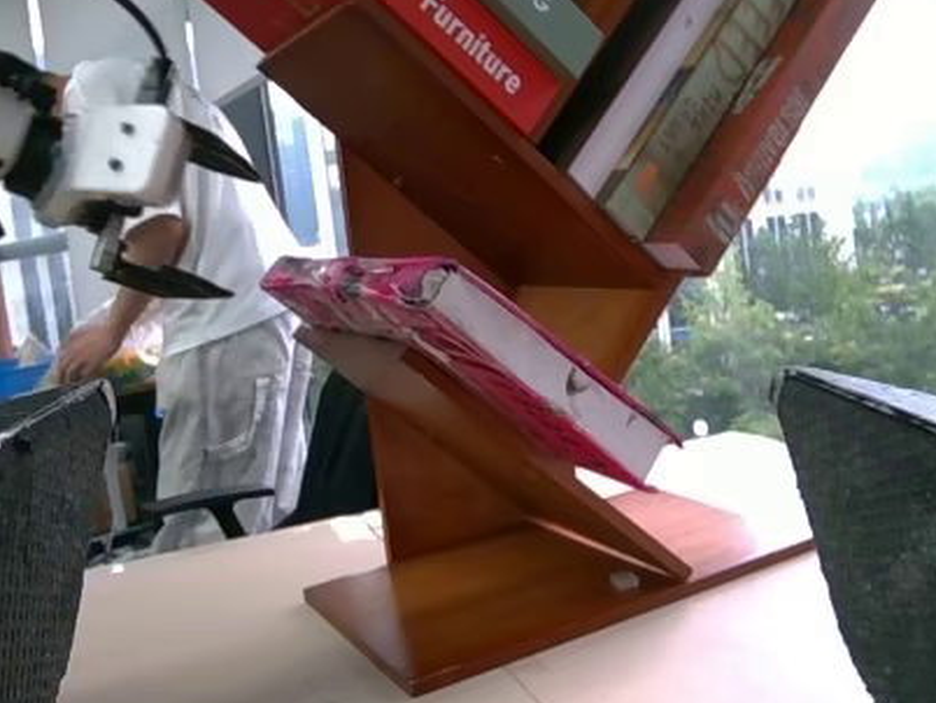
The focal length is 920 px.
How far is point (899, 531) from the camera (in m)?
0.079
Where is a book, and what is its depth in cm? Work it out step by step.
Position in the image: (732, 173)
Edges: (746, 86), (801, 121)
Span in the image = √((801 − 746)² + (121 − 86)²) = 65 px
True span ≈ 3.2 cm
Distance = focal length × true span ÷ span in the image = 920 × 3.2 ÷ 65 = 45.3 cm
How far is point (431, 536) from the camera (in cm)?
58.7
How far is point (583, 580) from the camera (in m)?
0.502
